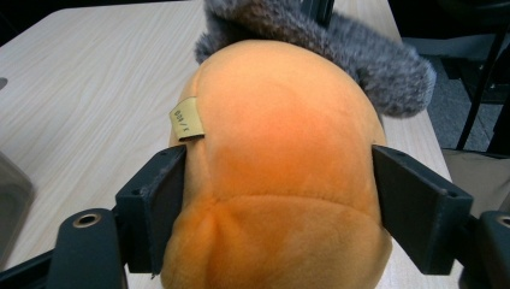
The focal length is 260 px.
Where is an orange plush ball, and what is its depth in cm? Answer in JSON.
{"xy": [278, 228], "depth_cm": 6.8}
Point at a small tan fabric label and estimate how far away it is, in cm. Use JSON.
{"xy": [184, 117], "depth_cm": 8.9}
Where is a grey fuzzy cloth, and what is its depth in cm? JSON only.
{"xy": [393, 75], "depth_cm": 15.6}
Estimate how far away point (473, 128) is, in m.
1.013
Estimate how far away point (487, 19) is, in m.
0.255
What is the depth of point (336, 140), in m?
0.077
